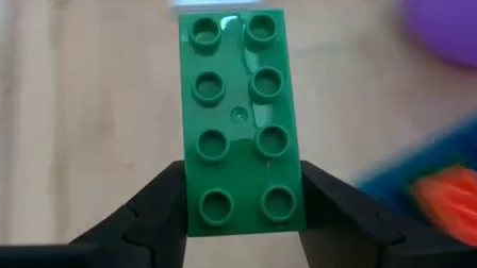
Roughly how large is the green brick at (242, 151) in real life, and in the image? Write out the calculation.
Real size ≈ 6.5 cm
Edges: (234, 13), (247, 233)
Size in pixels = sqrt((247 - 234)^2 + (233 - 13)^2) = 220 px
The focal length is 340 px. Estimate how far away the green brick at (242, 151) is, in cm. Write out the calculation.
Depth = focal length * real size / size in pixels = 340 * 6.5 / 220 = 10.0 cm
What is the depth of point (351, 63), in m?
0.319
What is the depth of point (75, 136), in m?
0.313
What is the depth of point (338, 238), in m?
0.073
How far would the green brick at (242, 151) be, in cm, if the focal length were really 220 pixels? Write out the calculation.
Depth = focal length * real size / size in pixels = 220 * 6.5 / 220 = 6.5 cm
